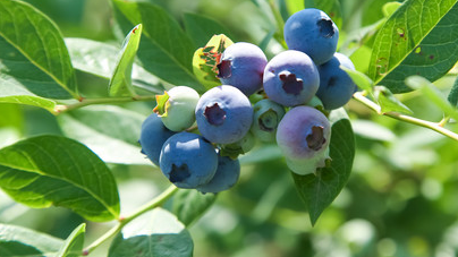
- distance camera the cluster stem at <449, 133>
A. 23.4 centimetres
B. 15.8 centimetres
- A
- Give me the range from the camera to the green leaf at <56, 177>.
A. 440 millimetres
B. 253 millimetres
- B
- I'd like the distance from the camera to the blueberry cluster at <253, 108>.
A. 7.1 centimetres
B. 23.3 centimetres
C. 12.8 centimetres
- B
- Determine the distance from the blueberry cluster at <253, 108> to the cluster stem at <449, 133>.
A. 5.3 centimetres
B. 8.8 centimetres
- A
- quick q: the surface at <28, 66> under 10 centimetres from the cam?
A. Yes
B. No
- B
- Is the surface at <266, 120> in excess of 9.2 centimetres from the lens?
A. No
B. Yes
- B
